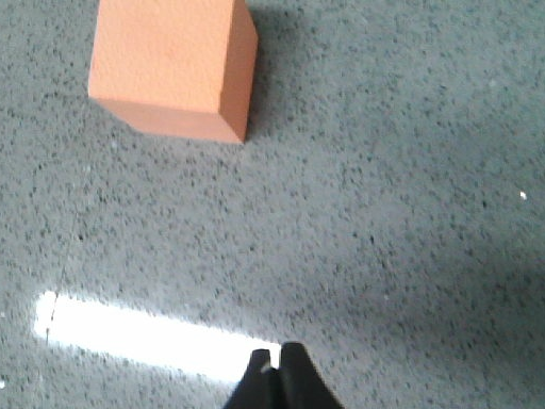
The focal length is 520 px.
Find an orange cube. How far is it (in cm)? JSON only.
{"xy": [174, 61], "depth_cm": 22.9}
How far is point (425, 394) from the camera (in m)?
0.270
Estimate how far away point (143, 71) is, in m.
0.230
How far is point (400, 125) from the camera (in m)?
0.278
